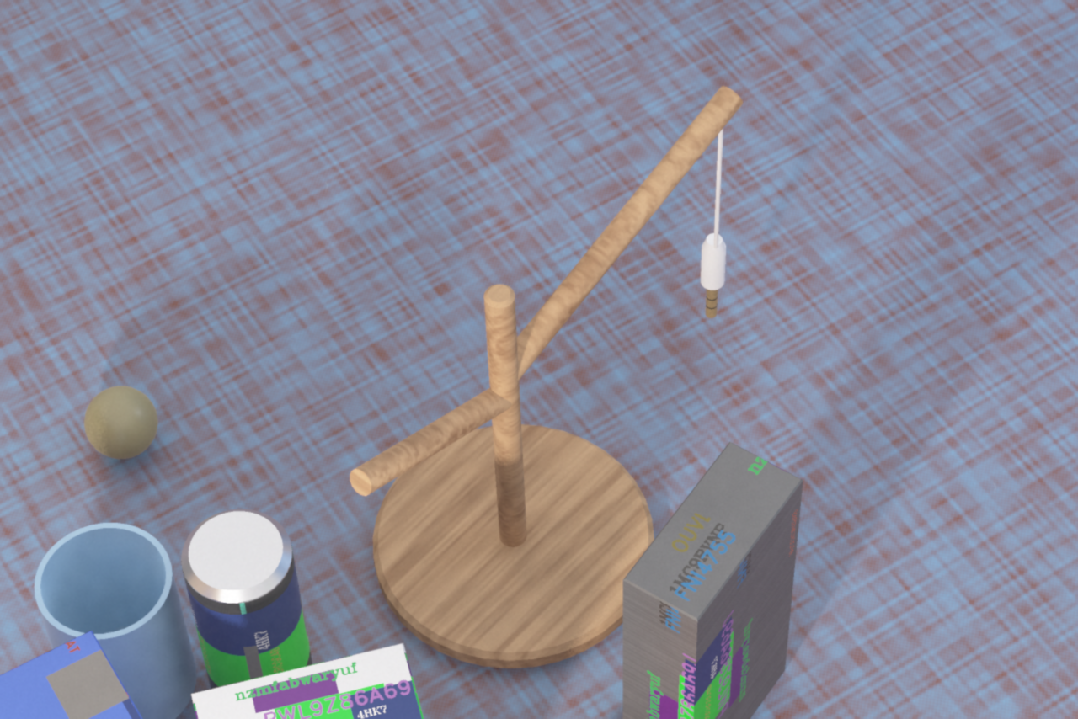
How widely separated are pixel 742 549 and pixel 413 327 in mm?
360

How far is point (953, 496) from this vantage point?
1467 mm

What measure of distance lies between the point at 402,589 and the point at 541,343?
0.18m

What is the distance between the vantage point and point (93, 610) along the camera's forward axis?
4.602ft

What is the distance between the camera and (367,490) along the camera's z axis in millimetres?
1268

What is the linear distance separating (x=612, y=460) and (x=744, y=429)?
0.260 feet

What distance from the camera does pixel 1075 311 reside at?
154.0 centimetres

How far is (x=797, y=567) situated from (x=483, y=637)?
173 millimetres

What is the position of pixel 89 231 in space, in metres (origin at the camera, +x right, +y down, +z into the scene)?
(-0.263, -0.075, 1.592)

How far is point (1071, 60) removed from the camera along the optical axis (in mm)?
1655

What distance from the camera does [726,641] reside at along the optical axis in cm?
127.8

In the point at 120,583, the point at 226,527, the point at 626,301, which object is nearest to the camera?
the point at 226,527

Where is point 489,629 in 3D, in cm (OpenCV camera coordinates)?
(-2.5, 14.0, 140.7)

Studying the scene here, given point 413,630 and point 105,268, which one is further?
point 105,268

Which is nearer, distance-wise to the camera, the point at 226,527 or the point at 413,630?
the point at 226,527

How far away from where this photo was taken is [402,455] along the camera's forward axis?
4.201 feet

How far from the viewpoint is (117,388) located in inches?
58.17
